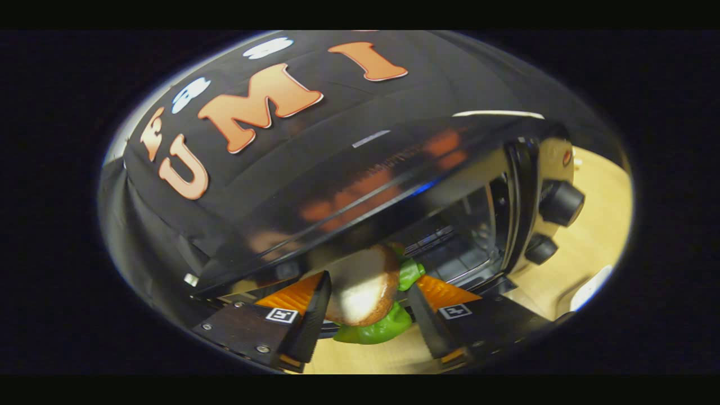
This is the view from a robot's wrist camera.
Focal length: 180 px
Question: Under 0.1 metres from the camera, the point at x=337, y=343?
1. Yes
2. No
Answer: 2

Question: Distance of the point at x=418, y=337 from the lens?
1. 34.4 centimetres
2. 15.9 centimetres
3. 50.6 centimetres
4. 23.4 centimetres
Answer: 2

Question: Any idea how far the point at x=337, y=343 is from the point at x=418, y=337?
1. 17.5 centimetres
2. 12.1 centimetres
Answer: 2

